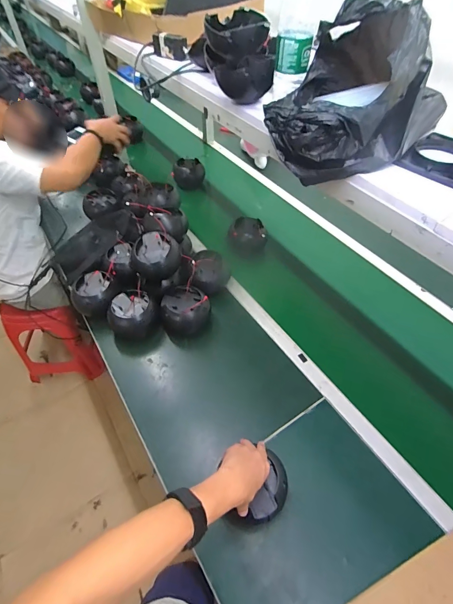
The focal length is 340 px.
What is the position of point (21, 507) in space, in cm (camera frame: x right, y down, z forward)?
(-80.4, 80.6, 136.1)

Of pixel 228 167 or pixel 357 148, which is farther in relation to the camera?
pixel 228 167

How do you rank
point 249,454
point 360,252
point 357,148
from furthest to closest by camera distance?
point 360,252, point 249,454, point 357,148

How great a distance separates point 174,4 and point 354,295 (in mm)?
1242

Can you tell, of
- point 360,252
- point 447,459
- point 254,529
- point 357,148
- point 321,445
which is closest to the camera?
point 357,148

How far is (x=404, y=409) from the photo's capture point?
3.023 ft

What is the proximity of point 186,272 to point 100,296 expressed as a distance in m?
0.238

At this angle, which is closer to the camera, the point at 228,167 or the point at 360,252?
the point at 360,252

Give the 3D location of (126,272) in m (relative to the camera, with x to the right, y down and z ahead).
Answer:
(-0.286, -0.086, 0.973)

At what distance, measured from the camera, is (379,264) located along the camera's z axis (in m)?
1.116

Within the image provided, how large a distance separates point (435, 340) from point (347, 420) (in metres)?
0.717

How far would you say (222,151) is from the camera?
1.600m

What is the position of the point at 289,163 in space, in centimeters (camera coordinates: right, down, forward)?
(10.1, -22.4, 54.2)

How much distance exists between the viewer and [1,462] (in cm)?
143.4

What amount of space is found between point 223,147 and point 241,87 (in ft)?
3.314

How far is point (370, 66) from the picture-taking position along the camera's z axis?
0.670 metres

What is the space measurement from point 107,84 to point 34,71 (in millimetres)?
1249

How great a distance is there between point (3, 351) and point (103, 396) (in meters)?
0.607

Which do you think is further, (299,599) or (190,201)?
(190,201)

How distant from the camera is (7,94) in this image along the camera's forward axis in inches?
40.77

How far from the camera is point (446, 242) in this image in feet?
1.424

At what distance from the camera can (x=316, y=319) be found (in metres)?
1.134

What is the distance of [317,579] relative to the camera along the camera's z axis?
1.934ft
